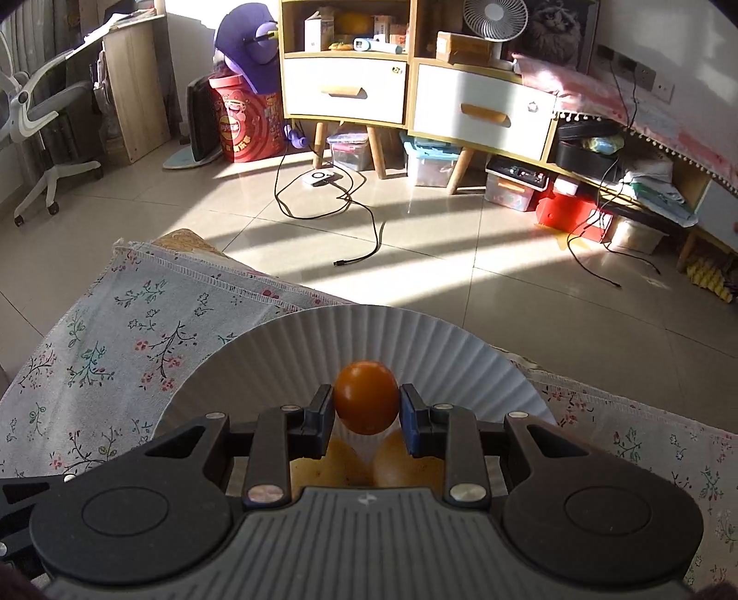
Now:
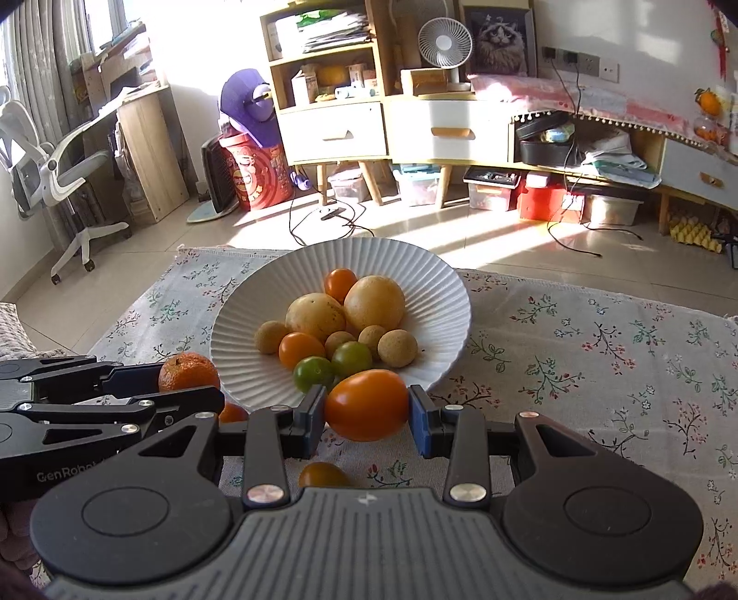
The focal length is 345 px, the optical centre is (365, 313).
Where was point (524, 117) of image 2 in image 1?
[571, 116]
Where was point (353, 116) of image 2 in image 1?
[371, 72]
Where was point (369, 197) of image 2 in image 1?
[371, 167]
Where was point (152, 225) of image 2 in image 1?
[126, 167]
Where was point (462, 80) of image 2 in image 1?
[505, 57]
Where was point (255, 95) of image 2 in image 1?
[258, 33]
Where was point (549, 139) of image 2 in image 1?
[594, 147]
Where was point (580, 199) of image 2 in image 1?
[608, 217]
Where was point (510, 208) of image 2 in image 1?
[528, 209]
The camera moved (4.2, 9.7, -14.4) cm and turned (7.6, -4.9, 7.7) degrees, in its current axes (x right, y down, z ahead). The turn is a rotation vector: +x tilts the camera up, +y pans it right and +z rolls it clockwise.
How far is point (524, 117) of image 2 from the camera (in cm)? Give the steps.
In image 1: (571, 116)
Lens distortion: too large to triangulate
Depth ≈ 80.9 cm
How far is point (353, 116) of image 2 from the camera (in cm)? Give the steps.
In image 1: (371, 72)
Lens distortion: too large to triangulate
Depth ≈ 96.3 cm
